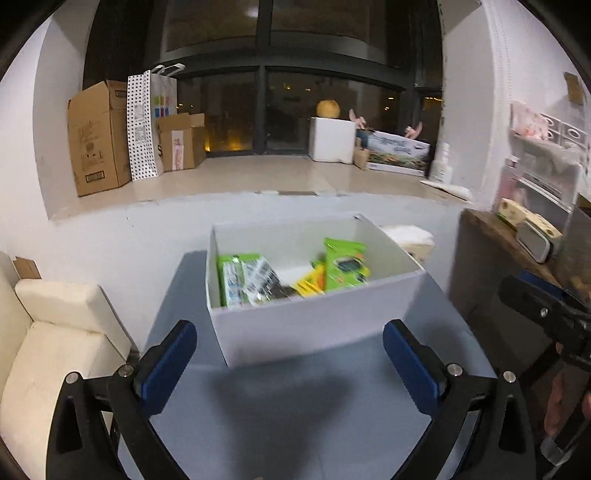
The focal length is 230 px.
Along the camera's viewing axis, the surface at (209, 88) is seven hundred forty-eight millimetres out.
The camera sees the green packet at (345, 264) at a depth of three hundred eighty-one millimetres.
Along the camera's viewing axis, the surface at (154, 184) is five hundred seventy-nine millimetres out.
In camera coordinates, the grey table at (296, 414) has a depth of two hundred twenty-six millimetres.
